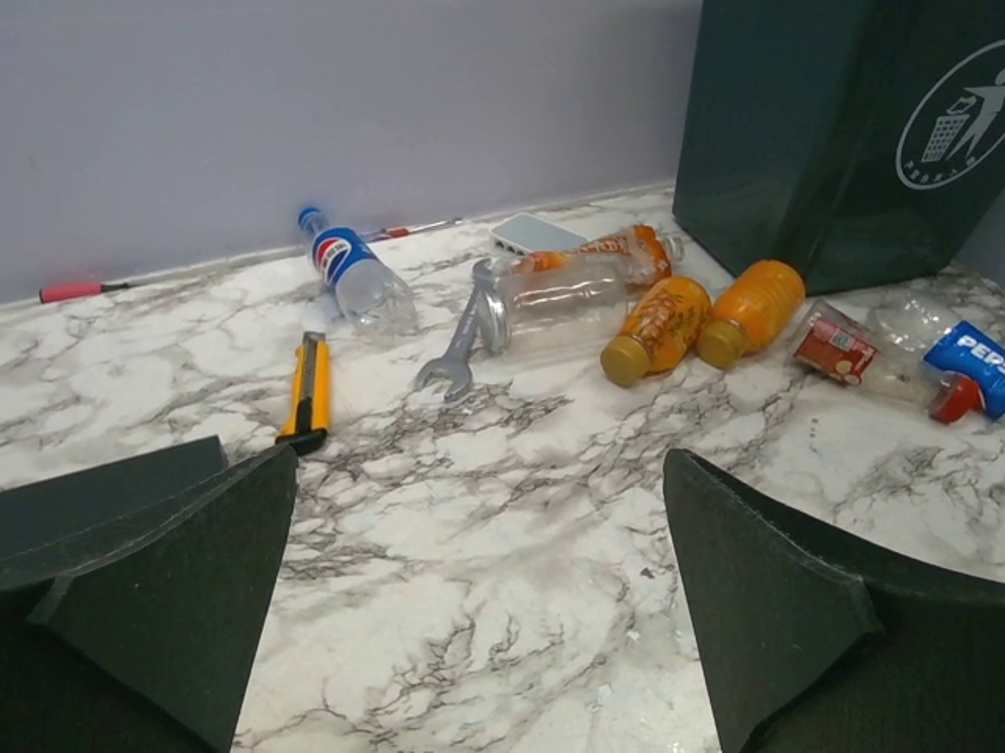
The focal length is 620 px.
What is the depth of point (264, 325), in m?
0.598
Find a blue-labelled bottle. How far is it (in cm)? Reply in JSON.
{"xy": [374, 298], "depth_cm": 59.0}
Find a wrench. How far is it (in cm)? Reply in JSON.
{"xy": [451, 367], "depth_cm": 55.2}
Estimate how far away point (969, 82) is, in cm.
51.0
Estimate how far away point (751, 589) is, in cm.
9.7
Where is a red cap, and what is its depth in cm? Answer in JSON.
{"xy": [958, 399], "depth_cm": 51.0}
